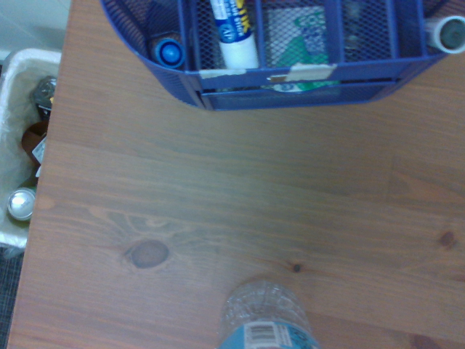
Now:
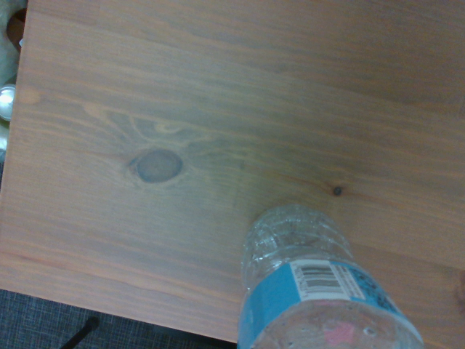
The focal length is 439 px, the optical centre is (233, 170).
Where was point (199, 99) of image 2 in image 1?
[180, 198]
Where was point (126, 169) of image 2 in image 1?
[123, 257]
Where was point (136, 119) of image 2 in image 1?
[131, 217]
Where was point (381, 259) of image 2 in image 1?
[338, 325]
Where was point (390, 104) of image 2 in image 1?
[330, 196]
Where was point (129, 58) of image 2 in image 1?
[125, 170]
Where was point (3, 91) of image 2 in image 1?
[16, 194]
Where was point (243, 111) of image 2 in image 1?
[215, 206]
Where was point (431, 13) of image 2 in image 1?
[353, 126]
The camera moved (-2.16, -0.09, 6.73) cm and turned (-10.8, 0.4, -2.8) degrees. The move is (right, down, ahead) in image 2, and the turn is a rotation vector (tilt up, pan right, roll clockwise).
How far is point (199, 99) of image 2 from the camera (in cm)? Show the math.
In image 1: (180, 198)
Lens distortion: small
With the camera's turn undone = (180, 198) rotated by (10.8, -0.4, 2.8) degrees = (177, 112)
Disparity in x = 177 − 199 = -22 px
Pixels from centre = 177 − 233 = -56 px
Depth = (focal length × move right − pixels from centre × move ahead) ÷ disparity = (439 × (-2.16) − (-56) × 6.73) ÷ (-22) = (-948.24 − (-376.88)) ÷ (-22) = -571.36 ÷ (-22) = 26.0 cm
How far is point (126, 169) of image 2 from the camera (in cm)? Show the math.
In image 1: (123, 257)
Lens distortion: small
With the camera's turn undone = (123, 257) rotated by (10.8, -0.4, 2.8) degrees = (120, 168)
Disparity in x = 120 − 126 = -6 px, too small to triangulate
Depth by eye ≈ 27.1 cm
